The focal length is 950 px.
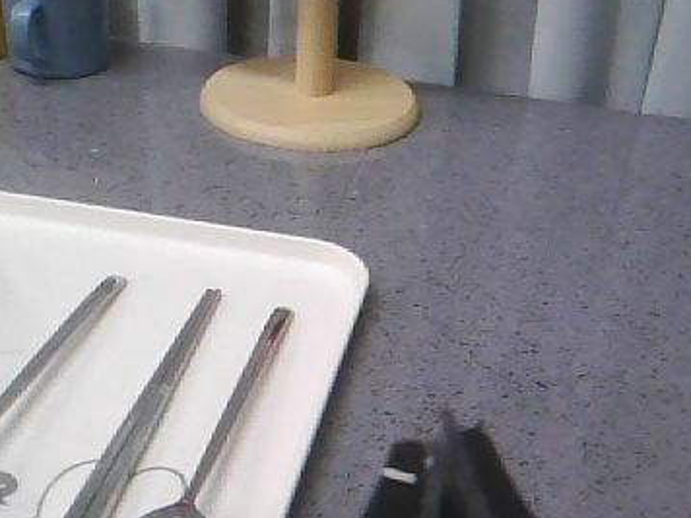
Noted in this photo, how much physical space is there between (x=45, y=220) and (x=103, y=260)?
4.8cm

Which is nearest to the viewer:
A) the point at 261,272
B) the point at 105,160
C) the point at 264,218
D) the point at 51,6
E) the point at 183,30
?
the point at 261,272

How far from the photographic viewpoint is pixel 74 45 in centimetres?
67.3

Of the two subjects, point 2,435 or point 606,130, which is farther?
point 606,130

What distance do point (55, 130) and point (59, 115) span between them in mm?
25

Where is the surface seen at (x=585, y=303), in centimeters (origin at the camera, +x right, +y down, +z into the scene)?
(12.0, 2.2, 47.0)

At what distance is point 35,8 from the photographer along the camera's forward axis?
64.9 centimetres

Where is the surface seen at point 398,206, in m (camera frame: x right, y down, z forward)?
(0.031, -0.030, 0.549)

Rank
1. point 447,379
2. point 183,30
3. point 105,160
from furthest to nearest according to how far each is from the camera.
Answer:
point 183,30 → point 105,160 → point 447,379

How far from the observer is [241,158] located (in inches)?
23.27

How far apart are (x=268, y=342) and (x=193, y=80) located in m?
0.323

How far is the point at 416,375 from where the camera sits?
41.5cm

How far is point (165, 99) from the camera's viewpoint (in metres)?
0.662

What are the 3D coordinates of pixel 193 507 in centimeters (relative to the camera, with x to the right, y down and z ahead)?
(-5.0, 8.2, 32.4)

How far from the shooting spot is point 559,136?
649 mm

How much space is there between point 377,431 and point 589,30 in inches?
16.34

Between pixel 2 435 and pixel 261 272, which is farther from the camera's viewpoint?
pixel 261 272

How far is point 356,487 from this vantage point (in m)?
0.356

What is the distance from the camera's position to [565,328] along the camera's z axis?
0.451m

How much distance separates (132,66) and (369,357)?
37.6 cm

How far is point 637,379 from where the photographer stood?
419mm

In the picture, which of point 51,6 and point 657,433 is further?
point 51,6

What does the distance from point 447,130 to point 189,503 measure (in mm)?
379
